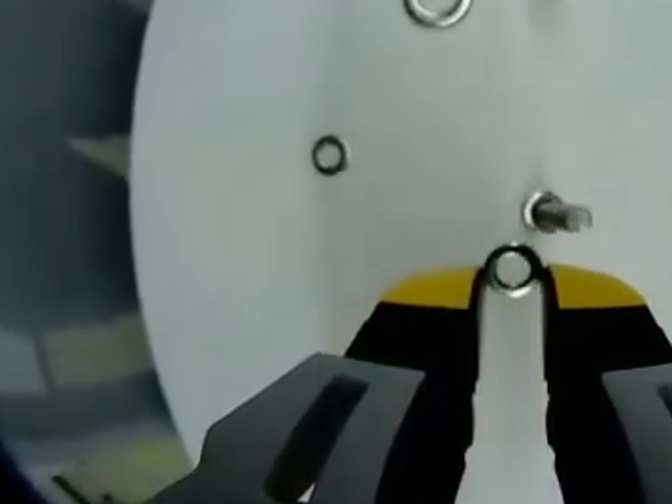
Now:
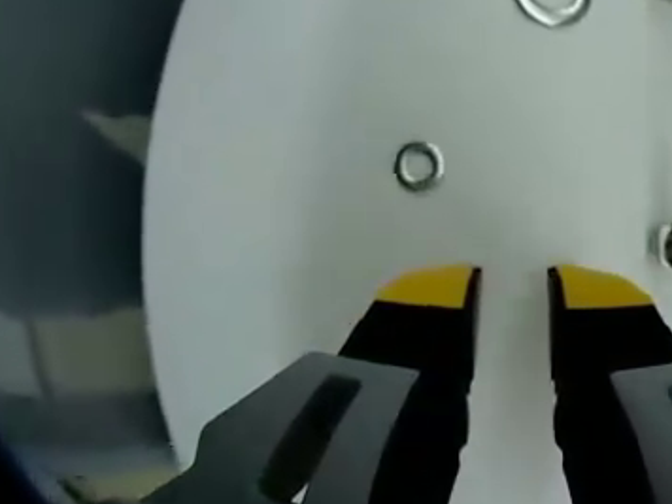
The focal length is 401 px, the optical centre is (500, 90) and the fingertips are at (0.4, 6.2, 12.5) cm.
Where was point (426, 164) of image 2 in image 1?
[336, 154]
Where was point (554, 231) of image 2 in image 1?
[441, 208]
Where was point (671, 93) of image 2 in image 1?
[548, 79]
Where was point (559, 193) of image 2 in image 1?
[444, 174]
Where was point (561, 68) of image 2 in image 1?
[449, 65]
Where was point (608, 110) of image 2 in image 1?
[487, 98]
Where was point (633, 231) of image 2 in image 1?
[508, 206]
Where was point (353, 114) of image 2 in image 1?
[278, 116]
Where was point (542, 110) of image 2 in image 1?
[429, 102]
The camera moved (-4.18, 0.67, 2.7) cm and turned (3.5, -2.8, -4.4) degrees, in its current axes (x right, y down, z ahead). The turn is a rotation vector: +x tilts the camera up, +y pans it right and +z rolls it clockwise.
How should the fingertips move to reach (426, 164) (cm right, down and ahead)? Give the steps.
Same point in image 1: (336, 154)
Lens distortion: too large to triangulate
Depth ≈ 14.8 cm
Right of the camera = (x − centre x) × depth / focal length = (426 − 500) × 14.8 / 401 = -2.7 cm
Down from the camera = (y − centre y) × depth / focal length = (164 − 90) × 14.8 / 401 = 2.7 cm
Offset = (right, down, depth) − fingertips = (-2.7, 2.7, 14.8) − (0.4, 6.2, 12.5) = (-3.1, -3.5, 2.3) cm
Would the fingertips close on that exact spot? no
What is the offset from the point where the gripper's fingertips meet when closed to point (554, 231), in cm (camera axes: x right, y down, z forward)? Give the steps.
Same point in image 1: (441, 208)
Lens distortion: small
Without the rotation = (441, 208) rotated by (-3.5, 2.8, 4.4) degrees = (450, 230)
Parallax in x = 450 − 554 = -104 px
Pixels from centre = 450 − 500 = -50 px
Depth = (focal length × move right − pixels from centre × move ahead) / parallax = (401 × (-4.18) − (-50) × 2.7) / (-104) = (-1676.18 − (-135)) / (-104) = -1541.18 / (-104) = 14.8 cm
Right of the camera ≈ 2.1 cm
Down from the camera ≈ 5.4 cm
Offset = (right, down, depth) − fingertips = (2.1, 5.4, 14.8) − (0.4, 6.2, 12.5) = (1.7, -0.8, 2.3) cm
Would the fingertips close on that exact spot? no
